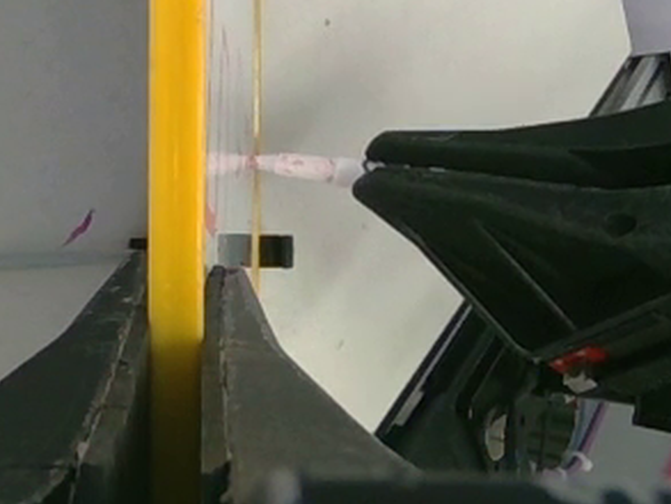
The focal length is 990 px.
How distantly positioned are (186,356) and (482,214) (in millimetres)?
198

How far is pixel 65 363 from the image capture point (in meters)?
0.099

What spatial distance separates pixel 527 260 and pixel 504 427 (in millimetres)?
320

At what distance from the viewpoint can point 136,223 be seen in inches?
14.36

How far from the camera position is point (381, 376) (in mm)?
513

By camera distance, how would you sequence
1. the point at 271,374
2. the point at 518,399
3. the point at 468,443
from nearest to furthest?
1. the point at 271,374
2. the point at 468,443
3. the point at 518,399

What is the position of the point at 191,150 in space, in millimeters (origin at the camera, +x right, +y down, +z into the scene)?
(-16, -11, 108)

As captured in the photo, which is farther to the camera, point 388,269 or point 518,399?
point 518,399

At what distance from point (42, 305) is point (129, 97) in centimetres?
8.3

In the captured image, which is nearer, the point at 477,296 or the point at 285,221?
the point at 477,296

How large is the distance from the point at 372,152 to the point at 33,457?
24.9 centimetres

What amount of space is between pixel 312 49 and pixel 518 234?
0.584 ft

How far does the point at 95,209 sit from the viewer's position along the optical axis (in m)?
0.347

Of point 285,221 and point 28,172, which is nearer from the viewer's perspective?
point 28,172

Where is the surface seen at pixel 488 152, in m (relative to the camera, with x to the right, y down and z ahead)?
(0.046, -0.031, 0.308)

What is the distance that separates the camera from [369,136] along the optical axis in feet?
1.601

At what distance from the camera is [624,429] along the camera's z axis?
27.98 inches

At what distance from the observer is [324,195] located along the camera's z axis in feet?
1.512

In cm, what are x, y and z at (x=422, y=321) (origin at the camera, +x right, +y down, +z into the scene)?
(4.5, 3.6, 54.2)

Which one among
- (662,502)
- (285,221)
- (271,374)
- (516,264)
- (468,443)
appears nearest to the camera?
(662,502)

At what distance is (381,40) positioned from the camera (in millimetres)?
491

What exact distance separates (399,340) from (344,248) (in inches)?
2.85

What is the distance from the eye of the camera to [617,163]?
0.299 m
